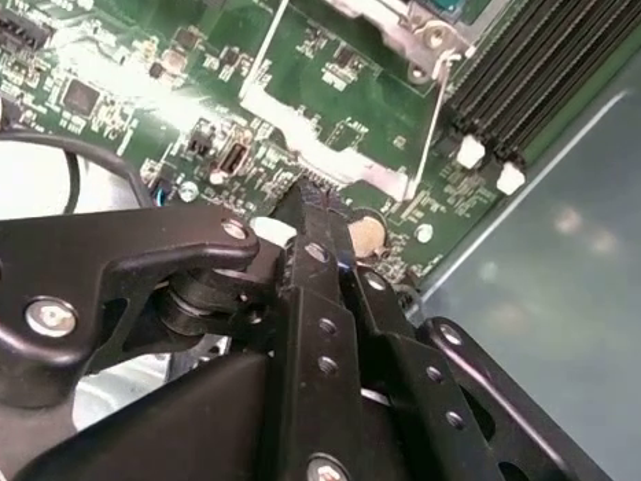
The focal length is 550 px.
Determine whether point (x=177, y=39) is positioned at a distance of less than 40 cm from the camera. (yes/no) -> yes
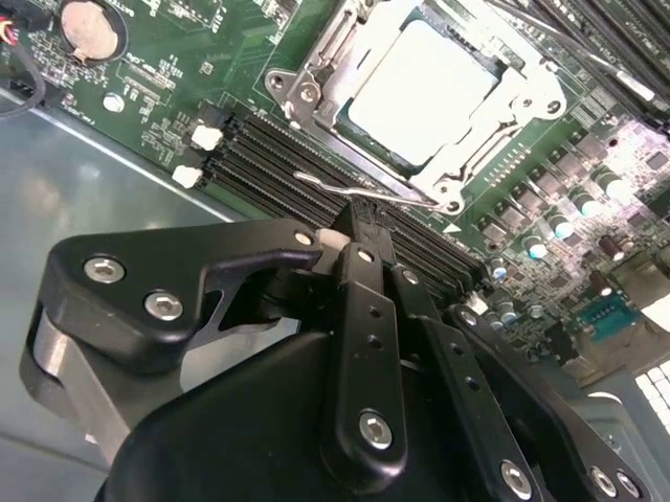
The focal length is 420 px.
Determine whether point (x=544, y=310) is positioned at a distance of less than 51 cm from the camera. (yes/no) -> yes
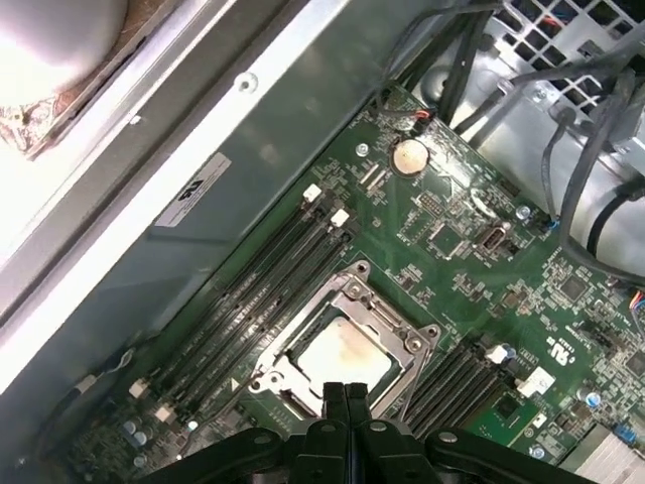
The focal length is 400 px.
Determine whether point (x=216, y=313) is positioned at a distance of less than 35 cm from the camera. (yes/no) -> yes
